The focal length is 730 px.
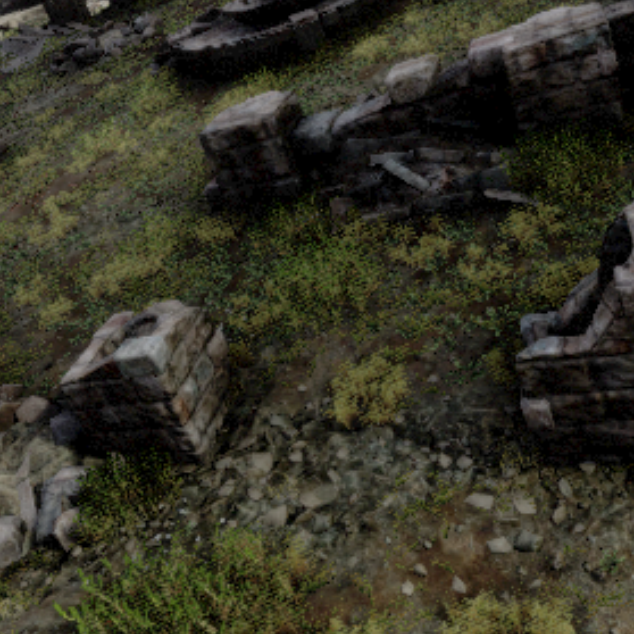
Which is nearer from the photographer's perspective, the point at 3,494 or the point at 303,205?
the point at 3,494

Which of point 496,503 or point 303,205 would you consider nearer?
point 496,503

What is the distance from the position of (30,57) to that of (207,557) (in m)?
25.8

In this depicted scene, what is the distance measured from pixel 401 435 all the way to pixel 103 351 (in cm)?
338

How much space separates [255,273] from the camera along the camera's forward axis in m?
10.4

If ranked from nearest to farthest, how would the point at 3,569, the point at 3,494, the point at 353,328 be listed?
the point at 3,569, the point at 3,494, the point at 353,328

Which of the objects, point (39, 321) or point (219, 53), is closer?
point (39, 321)

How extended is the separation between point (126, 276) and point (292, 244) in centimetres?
292

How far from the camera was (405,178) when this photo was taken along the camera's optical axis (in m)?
10.2

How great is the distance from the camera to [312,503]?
694 centimetres

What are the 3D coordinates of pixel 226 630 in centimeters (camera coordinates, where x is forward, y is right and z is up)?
(551, -69, -227)

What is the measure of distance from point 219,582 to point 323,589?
851 millimetres

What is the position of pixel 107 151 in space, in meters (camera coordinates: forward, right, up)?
(16.59, -4.98, 3.96)

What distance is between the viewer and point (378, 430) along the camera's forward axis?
745cm

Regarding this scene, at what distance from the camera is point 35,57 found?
2639cm

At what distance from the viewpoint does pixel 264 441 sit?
7786 mm

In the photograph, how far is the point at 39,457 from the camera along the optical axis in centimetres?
817

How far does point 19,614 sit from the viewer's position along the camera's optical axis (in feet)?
21.4

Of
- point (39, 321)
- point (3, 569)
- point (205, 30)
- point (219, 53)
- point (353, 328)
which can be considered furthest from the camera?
point (205, 30)

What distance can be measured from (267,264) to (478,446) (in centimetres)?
463

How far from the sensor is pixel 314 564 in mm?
6037

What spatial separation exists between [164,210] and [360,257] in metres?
4.24

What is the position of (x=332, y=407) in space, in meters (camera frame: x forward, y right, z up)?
(7.88, 0.14, -0.93)
